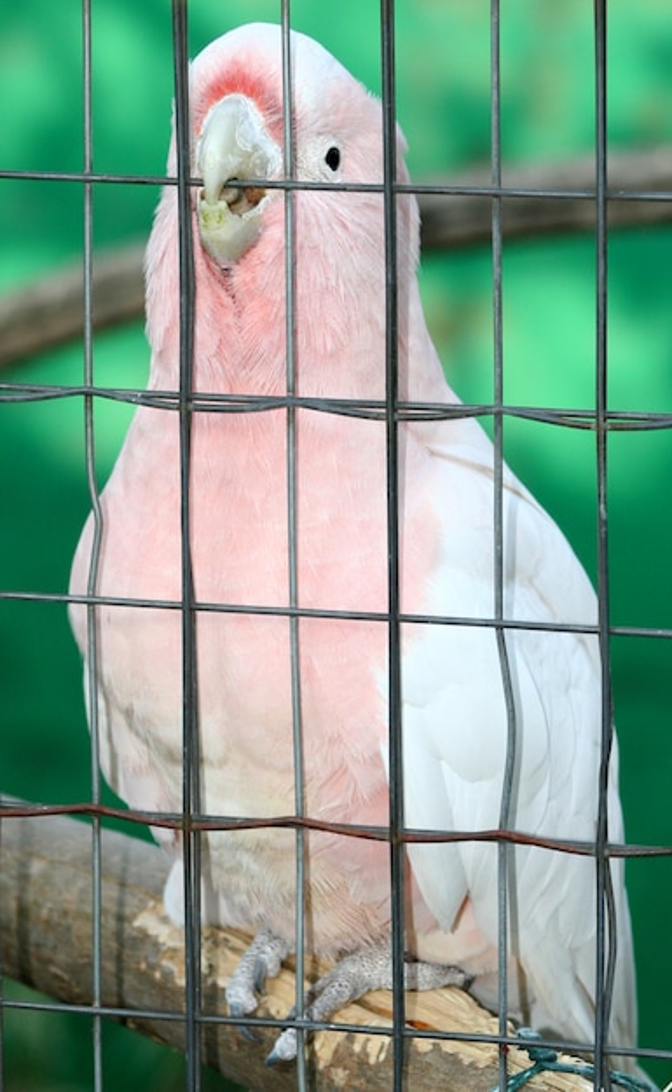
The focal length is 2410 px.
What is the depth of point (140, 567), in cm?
68.1
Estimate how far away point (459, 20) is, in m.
0.917
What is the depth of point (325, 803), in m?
0.681
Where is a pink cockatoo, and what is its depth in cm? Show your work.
Pixel: (344, 583)
Edges: (212, 46), (442, 981)
Size in the image = √((442 - 212)² + (981 - 46)²) = 963 px
Actual size ≈ 27.0 cm
Depth = focal length × actual size / size in the image = 2410 × 27.0 / 963 = 67.6 cm
